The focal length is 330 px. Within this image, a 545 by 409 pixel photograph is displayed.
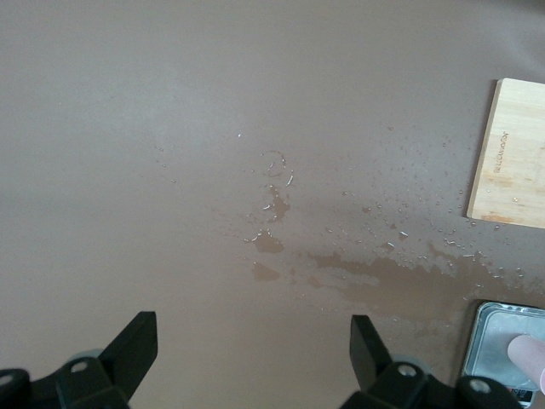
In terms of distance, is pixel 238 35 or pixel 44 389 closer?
pixel 44 389

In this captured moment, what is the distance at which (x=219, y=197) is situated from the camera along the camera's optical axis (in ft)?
1.885

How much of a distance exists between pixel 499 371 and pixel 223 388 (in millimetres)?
510

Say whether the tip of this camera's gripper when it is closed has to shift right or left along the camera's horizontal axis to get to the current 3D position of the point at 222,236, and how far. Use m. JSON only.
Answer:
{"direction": "left", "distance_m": 0.082}

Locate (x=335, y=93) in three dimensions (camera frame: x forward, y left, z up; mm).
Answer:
(554, -101, 193)

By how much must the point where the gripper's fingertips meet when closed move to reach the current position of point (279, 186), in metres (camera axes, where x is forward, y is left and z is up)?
(0.410, -0.018, 0.100)

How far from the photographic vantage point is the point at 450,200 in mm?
585

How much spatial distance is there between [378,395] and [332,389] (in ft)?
2.061

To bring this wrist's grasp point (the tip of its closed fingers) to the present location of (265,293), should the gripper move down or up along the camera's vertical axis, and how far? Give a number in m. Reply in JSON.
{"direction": "down", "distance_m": 0.093}

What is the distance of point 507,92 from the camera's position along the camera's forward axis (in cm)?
55.1

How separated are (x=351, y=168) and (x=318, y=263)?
7.05 inches

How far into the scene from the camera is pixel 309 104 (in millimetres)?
556

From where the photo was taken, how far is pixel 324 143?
566mm

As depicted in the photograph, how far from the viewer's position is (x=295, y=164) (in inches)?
22.42

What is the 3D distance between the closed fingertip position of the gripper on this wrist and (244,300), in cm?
45.4

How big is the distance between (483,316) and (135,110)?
27.78 inches

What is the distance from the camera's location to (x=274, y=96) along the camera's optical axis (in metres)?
0.552

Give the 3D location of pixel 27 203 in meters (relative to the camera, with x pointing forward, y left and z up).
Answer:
(0.566, 0.429, 0.009)

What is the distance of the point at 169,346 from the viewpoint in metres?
0.612

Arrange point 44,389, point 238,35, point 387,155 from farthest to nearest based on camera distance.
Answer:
point 387,155, point 238,35, point 44,389

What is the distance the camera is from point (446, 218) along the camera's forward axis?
1.936 feet

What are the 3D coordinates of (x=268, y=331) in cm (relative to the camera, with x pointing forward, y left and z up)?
(61.3, 1.2, -23.0)

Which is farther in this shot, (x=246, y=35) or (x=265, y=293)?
(x=265, y=293)

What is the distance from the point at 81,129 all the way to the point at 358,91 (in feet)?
1.543

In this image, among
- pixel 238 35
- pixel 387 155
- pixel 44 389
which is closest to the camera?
pixel 44 389

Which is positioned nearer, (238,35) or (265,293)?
(238,35)

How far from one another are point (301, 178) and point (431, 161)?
0.229 m
